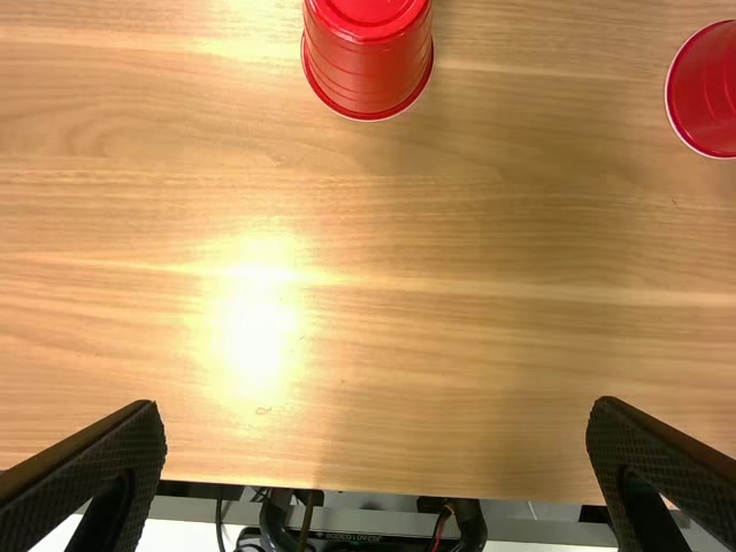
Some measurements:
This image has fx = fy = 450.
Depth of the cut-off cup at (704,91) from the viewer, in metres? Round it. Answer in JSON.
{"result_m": 0.30}

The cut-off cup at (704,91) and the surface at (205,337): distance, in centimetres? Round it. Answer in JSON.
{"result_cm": 40}

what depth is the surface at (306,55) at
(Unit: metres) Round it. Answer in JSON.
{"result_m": 0.32}

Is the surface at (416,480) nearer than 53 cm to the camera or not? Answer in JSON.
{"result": true}

